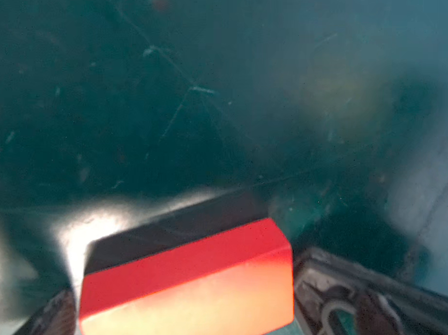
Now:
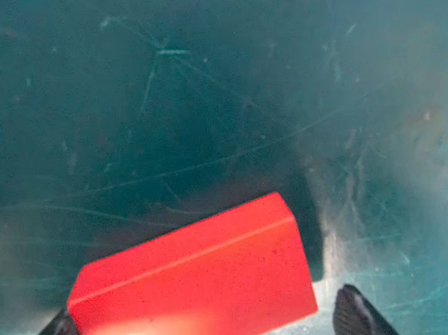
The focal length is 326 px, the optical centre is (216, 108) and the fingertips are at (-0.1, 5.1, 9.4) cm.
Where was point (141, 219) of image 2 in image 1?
[136, 235]
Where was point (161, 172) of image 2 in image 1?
[165, 195]
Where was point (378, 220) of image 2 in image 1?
[330, 255]
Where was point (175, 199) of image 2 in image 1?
[172, 220]
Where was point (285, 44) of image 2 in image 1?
[296, 102]
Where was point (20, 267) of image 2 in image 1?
[1, 270]
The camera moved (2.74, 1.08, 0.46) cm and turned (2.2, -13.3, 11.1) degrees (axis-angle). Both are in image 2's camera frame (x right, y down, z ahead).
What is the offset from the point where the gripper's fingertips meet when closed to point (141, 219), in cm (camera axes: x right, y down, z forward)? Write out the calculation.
Match in image 1: (136, 235)
Lens distortion: small
Corrected for the turn = (136, 235) rotated by (-2.2, 13.3, -11.1) degrees = (239, 253)
Disparity in x = 239 − 141 = 98 px
Pixels from centre = 239 − 216 = 23 px
Depth = (focal length × move right − pixels from centre × move ahead) ÷ disparity = (326 × 2.74 − 23 × 0.46) ÷ 98 = (893.24 − 10.58) ÷ 98 = 882.66 ÷ 98 = 9.0 cm
Right of the camera ≈ -2.1 cm
Down from the camera ≈ 2.8 cm
Offset = (right, down, depth) − fingertips = (-2.1, 2.8, 9.0) − (-0.1, 5.1, 9.4) = (-2.0, -2.3, -0.4) cm
If I closed now, would that point be between the fingertips? no
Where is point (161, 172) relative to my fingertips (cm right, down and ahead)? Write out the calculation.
Match in image 1: (165, 195)
Lens distortion: small
Corrected for the turn = (165, 195) rotated by (-2.2, 13.3, -11.1) degrees = (260, 209)
Disparity in x = 260 − 161 = 99 px
Pixels from centre = 260 − 216 = 44 px
Depth = (focal length × move right − pixels from centre × move ahead) ÷ disparity = (326 × 2.74 − 44 × 0.46) ÷ 99 = (893.24 − 20.24) ÷ 99 = 873 ÷ 99 = 8.8 cm
Right of the camera = (x − centre x) × depth ÷ focal length = (161 − 216) × 8.8 ÷ 326 = -1.5 cm
Down from the camera = (y − centre y) × depth ÷ focal length = (172 − 108) × 8.8 ÷ 326 = 1.7 cm
Offset = (right, down, depth) − fingertips = (-1.5, 1.7, 8.8) − (-0.1, 5.1, 9.4) = (-1.4, -3.4, -0.6) cm
If I closed now, would that point be between the fingertips? no
